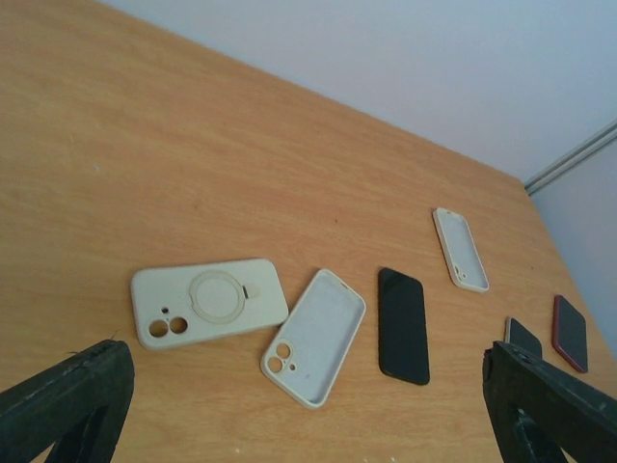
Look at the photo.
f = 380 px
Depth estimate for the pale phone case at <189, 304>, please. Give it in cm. 35.5 cm
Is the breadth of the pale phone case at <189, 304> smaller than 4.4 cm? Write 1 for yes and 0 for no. 0
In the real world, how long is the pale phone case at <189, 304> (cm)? 15.0 cm
